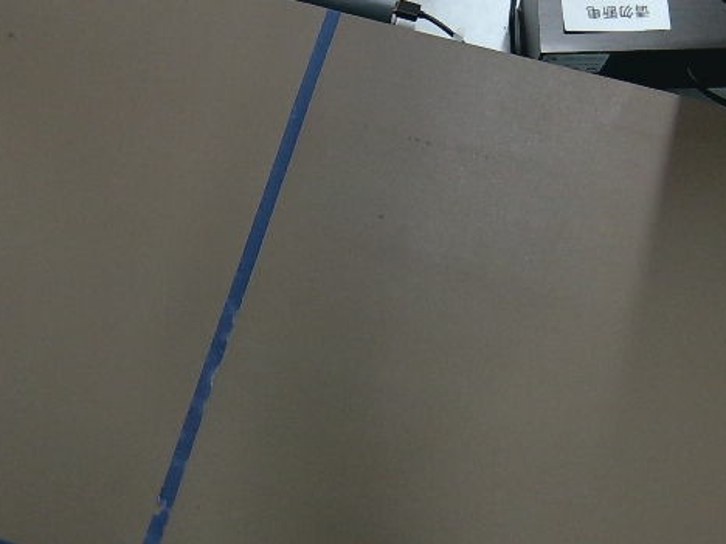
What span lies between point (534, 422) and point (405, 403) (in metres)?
0.08

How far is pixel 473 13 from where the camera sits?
2.013 feet

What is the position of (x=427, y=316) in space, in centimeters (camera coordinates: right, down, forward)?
(4.2, 2.9, 46.3)

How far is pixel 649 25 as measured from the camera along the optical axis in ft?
1.75

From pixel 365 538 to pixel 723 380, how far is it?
24.4 cm

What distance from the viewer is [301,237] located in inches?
18.73

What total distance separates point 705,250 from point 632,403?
113 mm

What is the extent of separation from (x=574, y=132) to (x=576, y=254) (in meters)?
0.09

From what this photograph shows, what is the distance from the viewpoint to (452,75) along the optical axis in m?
0.49

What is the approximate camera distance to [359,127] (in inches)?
19.25

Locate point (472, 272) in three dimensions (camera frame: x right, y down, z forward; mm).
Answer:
(72, 0, 468)

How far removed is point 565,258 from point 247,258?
0.685 ft

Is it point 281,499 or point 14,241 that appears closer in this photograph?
point 281,499

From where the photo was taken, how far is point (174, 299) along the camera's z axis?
471 millimetres

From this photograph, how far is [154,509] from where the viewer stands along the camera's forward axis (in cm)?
44.6

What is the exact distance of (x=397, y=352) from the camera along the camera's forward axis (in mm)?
459

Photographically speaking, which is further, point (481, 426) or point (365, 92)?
point (365, 92)

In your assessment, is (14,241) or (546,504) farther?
(14,241)

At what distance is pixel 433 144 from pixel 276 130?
0.11 metres

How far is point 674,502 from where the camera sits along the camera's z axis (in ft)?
1.43

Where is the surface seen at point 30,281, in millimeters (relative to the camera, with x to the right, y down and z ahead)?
(-219, 6, 477)
